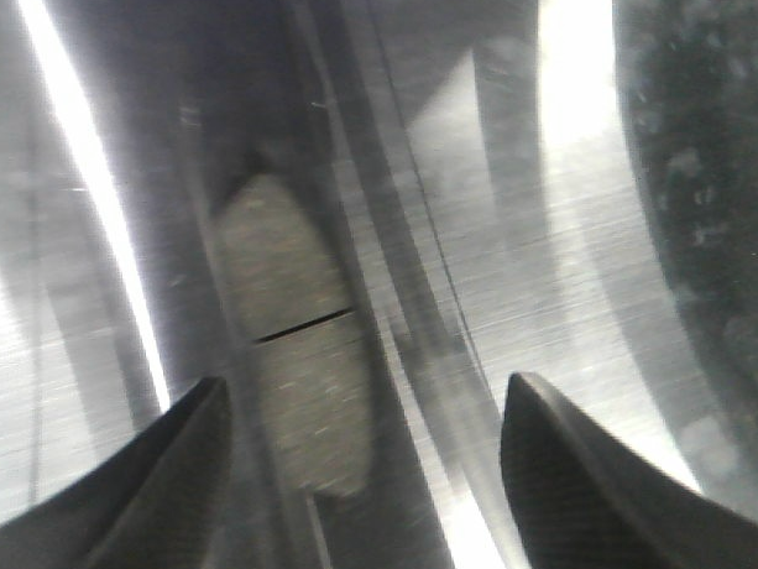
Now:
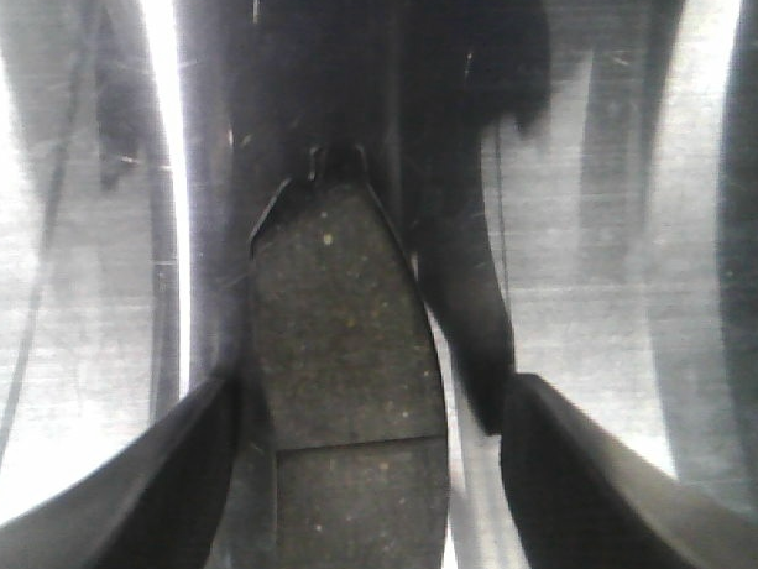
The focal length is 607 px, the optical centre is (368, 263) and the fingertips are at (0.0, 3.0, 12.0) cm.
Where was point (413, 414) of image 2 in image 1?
[328, 299]
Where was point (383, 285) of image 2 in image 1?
[292, 222]
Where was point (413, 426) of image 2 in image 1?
[329, 306]
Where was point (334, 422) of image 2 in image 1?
[282, 315]
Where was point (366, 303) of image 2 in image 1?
[284, 236]
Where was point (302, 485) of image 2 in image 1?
[271, 361]
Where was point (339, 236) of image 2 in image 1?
[259, 201]
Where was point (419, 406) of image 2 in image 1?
[330, 293]
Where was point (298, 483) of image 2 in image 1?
[268, 360]
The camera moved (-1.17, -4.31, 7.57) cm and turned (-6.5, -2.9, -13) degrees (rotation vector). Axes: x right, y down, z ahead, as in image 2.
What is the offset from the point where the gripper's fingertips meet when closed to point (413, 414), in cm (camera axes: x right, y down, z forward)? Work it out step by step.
Match in image 1: (328, 299)
Lens distortion: small
Corrected for the turn = (328, 299) rotated by (6.5, 2.9, 13) degrees = (359, 224)
Disparity in y = 224 - 414 = -190 px
Pixels from centre = 224 - 263 = -39 px
Depth = (focal length * move down - pixels from centre * move ahead) / disparity = (607 * (-4.31) - (-39) * 7.57) / (-190) = (-2616.17 - (-295.23)) / (-190) = -2320.94 / (-190) = 12.2 cm
Right of the camera = (x - centre x) * depth / focal length = (413 - 368) * 12.2 / 607 = 0.9 cm
Down from the camera = (y - centre y) * depth / focal length = (414 - 263) * 12.2 / 607 = 3.0 cm
From the fingertips = (right, down, depth) - fingertips = (0.9, 3.0, 12.2) - (0.0, 3.0, 12.0) = (0.9, 0.0, 0.2) cm
Would the fingertips close on that exact spot? yes
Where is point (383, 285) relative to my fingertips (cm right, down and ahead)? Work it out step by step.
Match in image 1: (292, 222)
Lens distortion: small
Corrected for the turn = (292, 222) rotated by (6.5, 2.9, 13) degrees = (341, 140)
Disparity in y = 140 - 285 = -145 px
Pixels from centre = 140 - 263 = -123 px
Depth = (focal length * move down - pixels from centre * move ahead) / disparity = (607 * (-4.31) - (-123) * 7.57) / (-145) = (-2616.17 - (-931.11)) / (-145) = -1685.06 / (-145) = 11.6 cm
Right of the camera = (x - centre x) * depth / focal length = (383 - 368) * 11.6 / 607 = 0.3 cm
Down from the camera = (y - centre y) * depth / focal length = (285 - 263) * 11.6 / 607 = 0.4 cm
From the fingertips = (right, down, depth) - fingertips = (0.3, 0.4, 11.6) - (0.0, 3.0, 12.0) = (0.3, -2.6, -0.4) cm
Would the fingertips close on that exact spot? no
